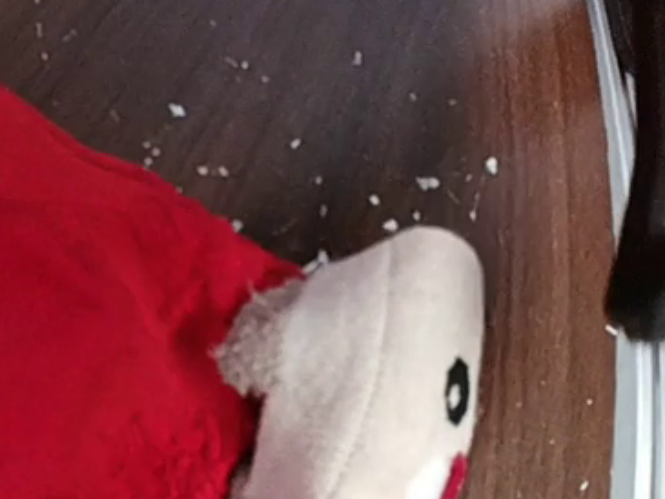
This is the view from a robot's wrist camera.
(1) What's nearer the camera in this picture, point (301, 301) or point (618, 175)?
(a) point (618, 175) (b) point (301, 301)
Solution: b
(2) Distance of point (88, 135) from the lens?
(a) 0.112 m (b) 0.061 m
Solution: a
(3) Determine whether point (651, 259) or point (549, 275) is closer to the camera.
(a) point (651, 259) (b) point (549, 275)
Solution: a
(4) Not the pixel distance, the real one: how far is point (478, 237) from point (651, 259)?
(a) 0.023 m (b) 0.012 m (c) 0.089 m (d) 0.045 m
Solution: c
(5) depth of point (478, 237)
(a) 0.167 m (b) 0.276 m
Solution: a
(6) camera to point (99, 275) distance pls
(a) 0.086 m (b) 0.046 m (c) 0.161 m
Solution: a
